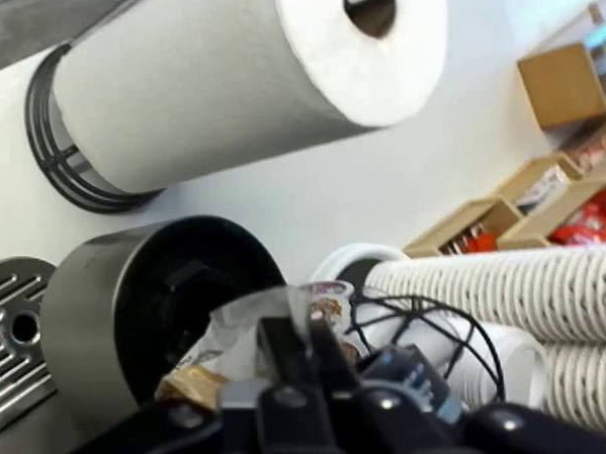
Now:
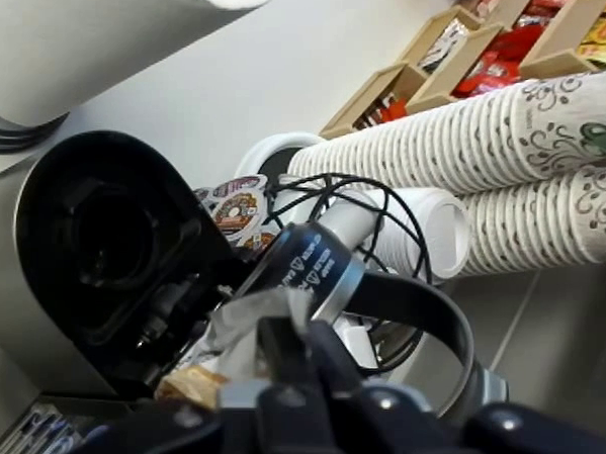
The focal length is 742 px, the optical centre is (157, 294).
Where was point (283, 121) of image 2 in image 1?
[369, 232]
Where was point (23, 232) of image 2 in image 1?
[123, 300]
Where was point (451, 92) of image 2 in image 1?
[546, 236]
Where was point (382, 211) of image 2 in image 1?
[464, 343]
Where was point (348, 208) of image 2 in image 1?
[429, 333]
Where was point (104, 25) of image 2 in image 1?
[232, 115]
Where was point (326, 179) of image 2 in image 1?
[413, 301]
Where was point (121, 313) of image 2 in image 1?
hidden
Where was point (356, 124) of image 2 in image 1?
[442, 248]
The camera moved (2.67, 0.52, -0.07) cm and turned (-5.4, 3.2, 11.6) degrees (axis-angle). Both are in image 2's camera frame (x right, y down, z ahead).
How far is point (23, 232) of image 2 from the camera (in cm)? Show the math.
Match in image 1: (123, 300)
Lens distortion: small
Without the rotation = (123, 300) rotated by (5.4, -3.2, -11.6) degrees = (76, 241)
Parallax in x = 76 - 23 = 53 px
Pixels from centre = 76 - 157 = -81 px
Depth = (focal length * move right - pixels from centre * move ahead) / parallax = (742 * 2.67 - (-81) * (-0.07)) / 53 = (1981.14 - 5.67) / 53 = 1975.47 / 53 = 37.3 cm
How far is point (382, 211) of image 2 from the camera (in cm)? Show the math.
Match in image 1: (464, 343)
Lens distortion: small
Without the rotation = (464, 343) rotated by (5.4, -3.2, -11.6) degrees = (414, 216)
Parallax in x = 414 - 382 = 32 px
Pixels from centre = 414 - 157 = 257 px
Depth = (focal length * move right - pixels from centre * move ahead) / parallax = (742 * 2.67 - 257 * (-0.07)) / 32 = (1981.14 - (-17.99)) / 32 = 1999.13 / 32 = 62.5 cm
